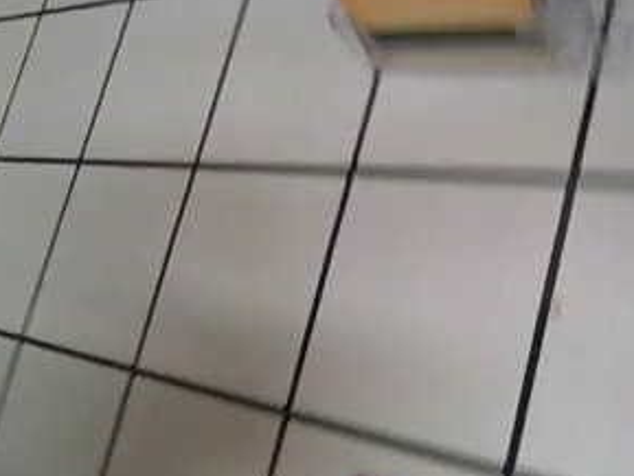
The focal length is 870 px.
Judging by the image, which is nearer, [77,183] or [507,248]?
[507,248]

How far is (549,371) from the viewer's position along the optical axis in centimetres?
27.1

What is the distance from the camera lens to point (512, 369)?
0.280 meters

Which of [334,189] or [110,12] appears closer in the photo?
[334,189]

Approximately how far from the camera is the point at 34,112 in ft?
1.779

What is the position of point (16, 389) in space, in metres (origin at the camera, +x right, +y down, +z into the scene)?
(-0.154, 0.078, 0.463)

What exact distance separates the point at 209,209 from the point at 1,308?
0.164 metres

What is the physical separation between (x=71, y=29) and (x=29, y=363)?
20.8 centimetres

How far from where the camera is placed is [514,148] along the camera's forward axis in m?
0.306

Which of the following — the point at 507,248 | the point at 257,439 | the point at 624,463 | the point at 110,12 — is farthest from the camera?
the point at 110,12

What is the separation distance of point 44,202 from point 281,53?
0.583ft

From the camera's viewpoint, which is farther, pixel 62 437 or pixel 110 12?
pixel 110 12

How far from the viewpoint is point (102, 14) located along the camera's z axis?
526mm

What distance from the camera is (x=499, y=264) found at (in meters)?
0.296

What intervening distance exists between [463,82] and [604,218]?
86 mm

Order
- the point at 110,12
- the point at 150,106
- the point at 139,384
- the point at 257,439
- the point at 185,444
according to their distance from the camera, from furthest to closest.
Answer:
the point at 110,12 > the point at 150,106 > the point at 139,384 > the point at 185,444 > the point at 257,439

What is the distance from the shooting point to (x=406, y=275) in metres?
0.321

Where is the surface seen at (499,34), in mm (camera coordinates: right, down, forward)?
(65, -73, 305)

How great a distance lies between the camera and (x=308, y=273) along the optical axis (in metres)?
0.353

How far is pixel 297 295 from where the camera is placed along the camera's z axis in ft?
1.162

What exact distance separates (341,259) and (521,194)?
0.080 metres

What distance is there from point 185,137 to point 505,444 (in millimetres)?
235

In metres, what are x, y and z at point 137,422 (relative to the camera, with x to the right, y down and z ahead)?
(-0.079, 0.082, 0.394)
